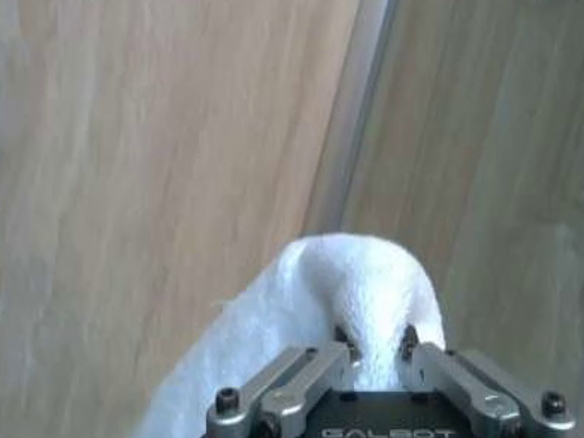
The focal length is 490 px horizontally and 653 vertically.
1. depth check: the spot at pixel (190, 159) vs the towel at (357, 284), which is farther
The spot at pixel (190, 159).
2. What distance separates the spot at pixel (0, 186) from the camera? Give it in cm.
Around 37.5 centimeters.
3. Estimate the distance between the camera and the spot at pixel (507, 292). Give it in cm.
Around 56.3 centimeters.
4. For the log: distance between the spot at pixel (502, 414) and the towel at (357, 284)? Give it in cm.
Around 6.9 centimeters.
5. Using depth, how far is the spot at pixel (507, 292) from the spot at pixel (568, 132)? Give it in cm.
Around 15.8 centimeters.
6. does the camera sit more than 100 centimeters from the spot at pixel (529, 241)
No.
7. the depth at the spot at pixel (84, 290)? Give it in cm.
Around 45.3 centimeters.
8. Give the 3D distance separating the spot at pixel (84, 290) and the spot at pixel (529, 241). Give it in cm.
Around 47.1 centimeters.
